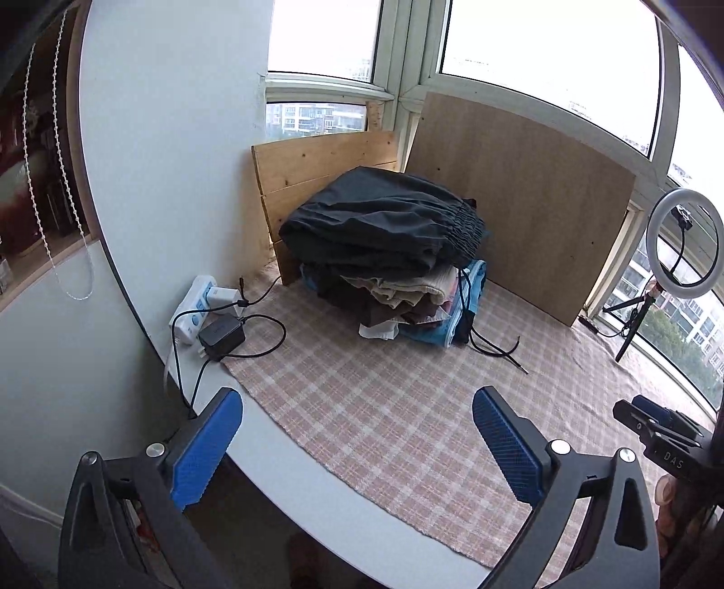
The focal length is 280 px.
At which pixel can you see the white power strip, and how far away, in centimetres?
(195, 313), 40 cm
Find the distance between the black adapter and the camera. Round it.
Around 38 cm.
What's the distance from my viewpoint to the surface at (378, 322)? Round it.
About 40 cm from the camera.
what depth is the surface at (497, 350) at
Round it.
The surface at (497, 350) sits about 45 cm away.
Now determine: the counter located at (290, 458) or the surface at (451, 186), which is farther from the camera?
It's the surface at (451, 186).
